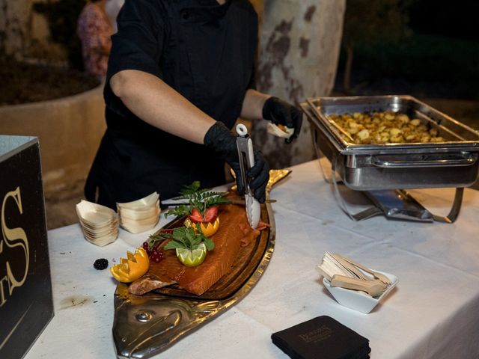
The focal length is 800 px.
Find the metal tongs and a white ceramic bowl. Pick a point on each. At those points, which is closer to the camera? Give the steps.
Metal tongs: pixel (244, 168), depth ≈ 176.0 cm
White ceramic bowl: pixel (359, 296), depth ≈ 155.4 cm
Comparison: 155.4 < 176.0
Closer to the camera: white ceramic bowl
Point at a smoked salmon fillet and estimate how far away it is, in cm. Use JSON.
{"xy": [211, 262], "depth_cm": 162.5}
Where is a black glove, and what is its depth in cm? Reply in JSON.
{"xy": [230, 157], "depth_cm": 181.6}
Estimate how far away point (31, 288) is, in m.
1.45
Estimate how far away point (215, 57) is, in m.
2.11
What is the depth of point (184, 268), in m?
1.62
